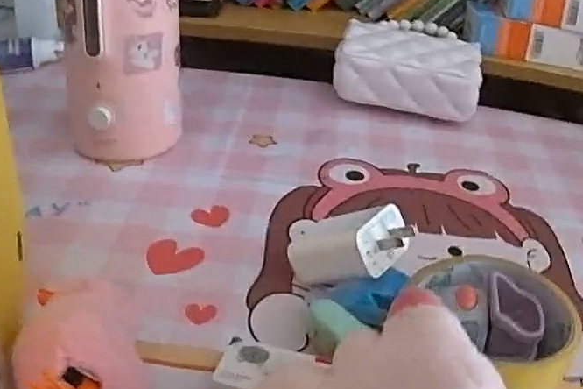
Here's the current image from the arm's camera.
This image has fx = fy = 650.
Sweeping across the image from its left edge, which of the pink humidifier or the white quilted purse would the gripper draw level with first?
The pink humidifier.

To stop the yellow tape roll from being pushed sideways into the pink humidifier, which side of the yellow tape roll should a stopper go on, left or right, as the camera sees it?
Left.

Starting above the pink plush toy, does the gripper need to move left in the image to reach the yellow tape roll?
No.

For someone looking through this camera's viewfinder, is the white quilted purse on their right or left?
Right.

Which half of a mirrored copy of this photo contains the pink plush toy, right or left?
Right.

